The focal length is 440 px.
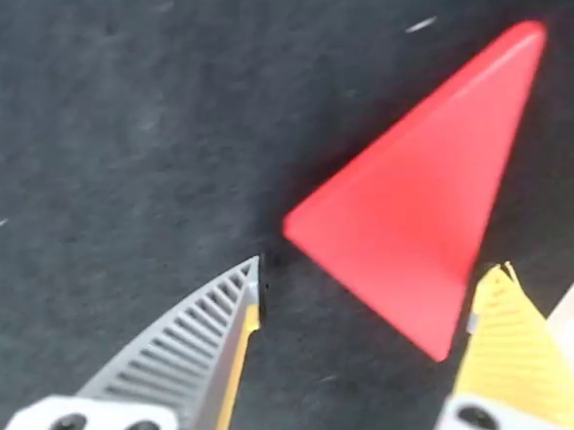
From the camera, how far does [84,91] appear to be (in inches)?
3.98

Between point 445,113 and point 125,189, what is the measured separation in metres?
0.081

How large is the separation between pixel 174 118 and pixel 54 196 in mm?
41

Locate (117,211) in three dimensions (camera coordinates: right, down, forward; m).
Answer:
(-0.045, -0.001, 0.119)

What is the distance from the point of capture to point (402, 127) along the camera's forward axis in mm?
103

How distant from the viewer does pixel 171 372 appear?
86mm

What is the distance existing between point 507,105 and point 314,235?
5.4 cm

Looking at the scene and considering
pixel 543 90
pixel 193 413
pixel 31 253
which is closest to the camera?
pixel 193 413

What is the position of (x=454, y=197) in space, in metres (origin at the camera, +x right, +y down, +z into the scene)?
(0.042, -0.004, 0.113)

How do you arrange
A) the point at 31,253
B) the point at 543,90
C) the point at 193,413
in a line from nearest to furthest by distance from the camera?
1. the point at 193,413
2. the point at 543,90
3. the point at 31,253

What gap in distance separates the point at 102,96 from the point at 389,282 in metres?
0.089

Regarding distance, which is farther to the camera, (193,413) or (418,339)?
(418,339)

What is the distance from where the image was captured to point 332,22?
0.093 meters

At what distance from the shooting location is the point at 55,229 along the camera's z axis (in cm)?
12.3

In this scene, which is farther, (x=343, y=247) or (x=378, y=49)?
(x=343, y=247)

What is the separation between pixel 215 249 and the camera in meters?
0.126

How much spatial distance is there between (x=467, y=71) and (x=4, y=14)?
0.327 feet

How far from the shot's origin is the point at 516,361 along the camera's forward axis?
9.0 centimetres

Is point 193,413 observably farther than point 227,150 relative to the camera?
No

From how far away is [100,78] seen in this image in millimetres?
100

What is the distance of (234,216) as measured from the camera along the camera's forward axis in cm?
12.0

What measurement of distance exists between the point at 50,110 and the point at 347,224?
0.076 metres

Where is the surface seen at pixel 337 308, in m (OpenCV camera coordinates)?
(0.016, 0.029, 0.139)
